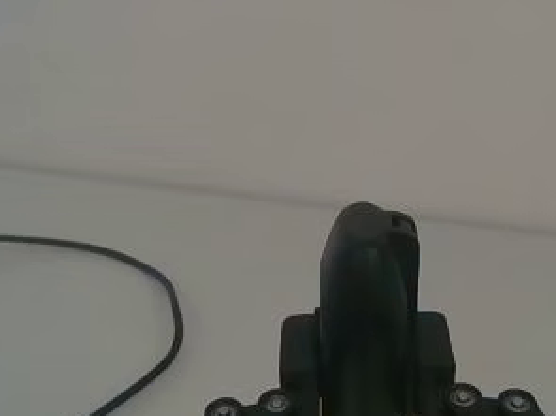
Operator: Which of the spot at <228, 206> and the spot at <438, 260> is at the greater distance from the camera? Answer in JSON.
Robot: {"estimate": "spot at <228, 206>"}
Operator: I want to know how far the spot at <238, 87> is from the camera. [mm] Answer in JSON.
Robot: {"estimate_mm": 576}
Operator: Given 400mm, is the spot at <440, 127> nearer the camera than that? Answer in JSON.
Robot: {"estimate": false}
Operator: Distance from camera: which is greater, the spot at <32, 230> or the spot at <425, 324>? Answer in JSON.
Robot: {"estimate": "spot at <32, 230>"}
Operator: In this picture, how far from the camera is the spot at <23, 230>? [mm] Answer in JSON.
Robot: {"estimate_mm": 530}
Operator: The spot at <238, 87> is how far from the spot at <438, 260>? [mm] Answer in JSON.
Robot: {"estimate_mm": 208}
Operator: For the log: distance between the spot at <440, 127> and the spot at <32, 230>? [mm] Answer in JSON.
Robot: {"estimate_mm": 299}
